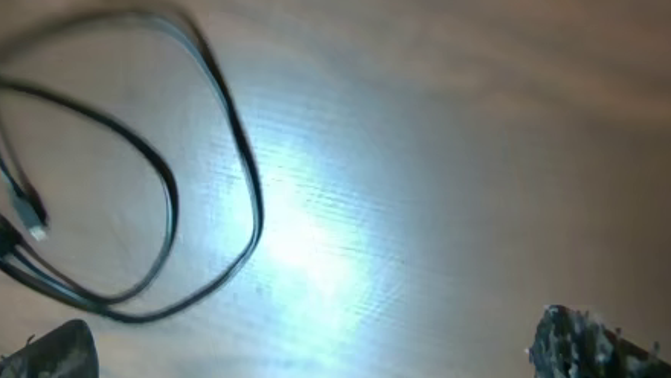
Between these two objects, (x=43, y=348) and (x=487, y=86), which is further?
(x=487, y=86)

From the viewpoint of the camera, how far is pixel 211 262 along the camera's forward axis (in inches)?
11.09

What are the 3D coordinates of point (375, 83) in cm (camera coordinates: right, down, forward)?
(1.8, -4.8, 22.5)

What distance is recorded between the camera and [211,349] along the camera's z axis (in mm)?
312

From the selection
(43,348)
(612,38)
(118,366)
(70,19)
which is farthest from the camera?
(118,366)

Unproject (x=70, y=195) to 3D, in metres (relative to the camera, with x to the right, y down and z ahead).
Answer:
(-0.153, 0.004, 0.276)

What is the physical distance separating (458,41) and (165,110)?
0.14m

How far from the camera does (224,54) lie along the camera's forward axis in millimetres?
228

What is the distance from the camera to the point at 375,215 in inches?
9.98

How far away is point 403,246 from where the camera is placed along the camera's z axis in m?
0.26

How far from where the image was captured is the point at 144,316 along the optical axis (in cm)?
30.8

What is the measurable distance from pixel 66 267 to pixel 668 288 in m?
0.33

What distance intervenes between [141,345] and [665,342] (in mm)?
303

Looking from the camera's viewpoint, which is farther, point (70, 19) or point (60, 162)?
point (60, 162)

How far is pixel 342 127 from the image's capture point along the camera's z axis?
236 millimetres

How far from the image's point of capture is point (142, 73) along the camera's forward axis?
238 millimetres

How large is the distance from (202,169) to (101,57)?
0.07 meters

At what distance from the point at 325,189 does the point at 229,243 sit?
66mm

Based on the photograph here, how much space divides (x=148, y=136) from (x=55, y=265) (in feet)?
0.40

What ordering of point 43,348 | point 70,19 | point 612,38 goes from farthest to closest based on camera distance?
1. point 70,19
2. point 612,38
3. point 43,348

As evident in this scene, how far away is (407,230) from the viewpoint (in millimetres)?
254

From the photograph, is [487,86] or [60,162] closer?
[487,86]

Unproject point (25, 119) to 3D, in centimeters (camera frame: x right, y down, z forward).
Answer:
(-17.0, -3.8, 25.8)
